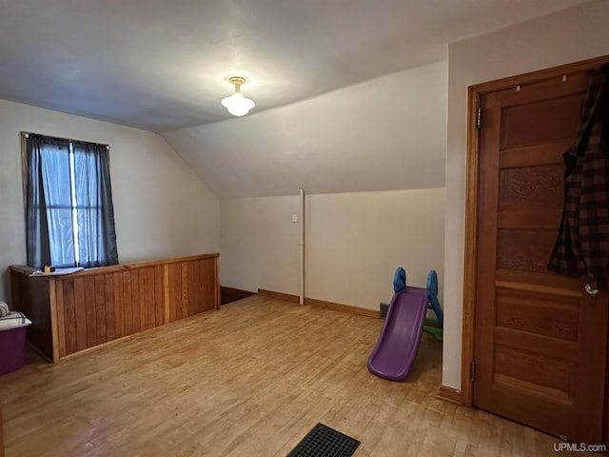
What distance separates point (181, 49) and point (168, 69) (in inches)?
14.2

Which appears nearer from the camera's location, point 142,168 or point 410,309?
point 410,309

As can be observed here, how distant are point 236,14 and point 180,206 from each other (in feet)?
12.2

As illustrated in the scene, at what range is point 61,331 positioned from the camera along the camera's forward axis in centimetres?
289

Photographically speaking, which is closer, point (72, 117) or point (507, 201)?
point (507, 201)

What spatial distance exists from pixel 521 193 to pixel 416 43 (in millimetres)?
1225

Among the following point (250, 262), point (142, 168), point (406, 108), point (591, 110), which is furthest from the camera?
point (250, 262)

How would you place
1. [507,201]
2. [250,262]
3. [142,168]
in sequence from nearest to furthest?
[507,201] < [142,168] < [250,262]

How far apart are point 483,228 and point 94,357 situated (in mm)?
3533

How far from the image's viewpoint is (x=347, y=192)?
14.0 ft

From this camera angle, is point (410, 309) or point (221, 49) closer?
point (221, 49)

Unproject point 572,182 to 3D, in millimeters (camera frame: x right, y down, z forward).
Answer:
(1473, -254, 1700)

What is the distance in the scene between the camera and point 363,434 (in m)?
1.91

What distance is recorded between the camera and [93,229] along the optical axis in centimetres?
384

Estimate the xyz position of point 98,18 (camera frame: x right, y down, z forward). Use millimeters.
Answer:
(-1216, -1238, 1825)

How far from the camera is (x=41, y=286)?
2.88 metres

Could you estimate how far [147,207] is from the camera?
14.9 ft

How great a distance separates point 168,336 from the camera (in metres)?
3.45

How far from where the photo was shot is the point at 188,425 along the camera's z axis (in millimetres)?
1999

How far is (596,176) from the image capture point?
1.59m

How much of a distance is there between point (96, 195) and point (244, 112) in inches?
93.8

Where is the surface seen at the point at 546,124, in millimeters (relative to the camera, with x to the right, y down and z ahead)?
(1422, -612, 1816)

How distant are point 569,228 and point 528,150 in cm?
50
